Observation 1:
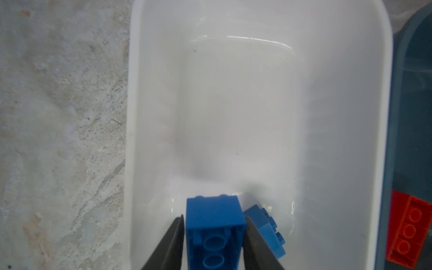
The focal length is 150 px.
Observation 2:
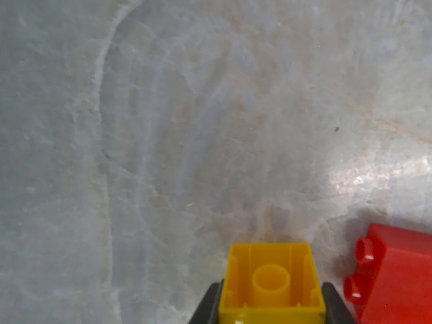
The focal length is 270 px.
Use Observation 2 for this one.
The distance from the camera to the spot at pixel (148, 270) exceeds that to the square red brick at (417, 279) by 3 centimeters.
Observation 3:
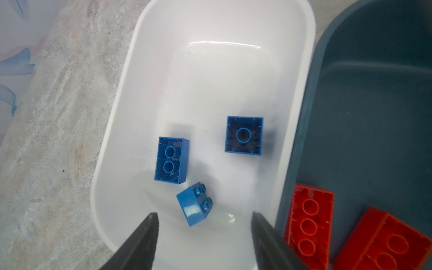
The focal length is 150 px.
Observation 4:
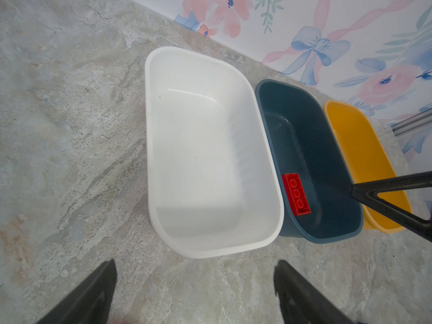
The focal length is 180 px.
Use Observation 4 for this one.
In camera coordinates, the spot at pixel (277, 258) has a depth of 28 centimeters.
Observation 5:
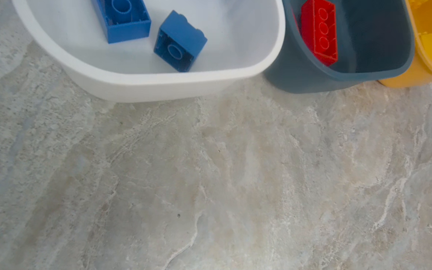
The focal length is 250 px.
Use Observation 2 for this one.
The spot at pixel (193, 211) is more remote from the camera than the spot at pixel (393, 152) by 2 centimeters.
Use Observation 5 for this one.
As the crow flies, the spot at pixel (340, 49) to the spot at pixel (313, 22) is 6 centimeters.
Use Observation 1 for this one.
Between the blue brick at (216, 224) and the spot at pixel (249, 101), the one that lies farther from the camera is the spot at pixel (249, 101).
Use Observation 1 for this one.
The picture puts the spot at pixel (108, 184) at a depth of 15 centimeters.
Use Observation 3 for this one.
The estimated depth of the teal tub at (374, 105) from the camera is 15 centimeters.
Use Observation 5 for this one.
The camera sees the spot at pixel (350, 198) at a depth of 26 centimeters.
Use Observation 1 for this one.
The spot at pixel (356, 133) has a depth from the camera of 11 centimeters.
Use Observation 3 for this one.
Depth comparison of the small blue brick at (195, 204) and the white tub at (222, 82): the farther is the white tub.
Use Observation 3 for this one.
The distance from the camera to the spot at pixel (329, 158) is 15 centimeters.
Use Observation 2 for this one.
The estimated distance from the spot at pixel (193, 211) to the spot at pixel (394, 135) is 8 centimeters.
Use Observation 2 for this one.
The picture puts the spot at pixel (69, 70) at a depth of 10 centimeters.
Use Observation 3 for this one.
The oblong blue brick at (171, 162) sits 18 centimeters from the camera.
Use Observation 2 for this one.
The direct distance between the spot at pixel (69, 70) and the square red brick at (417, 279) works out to 14 centimeters.
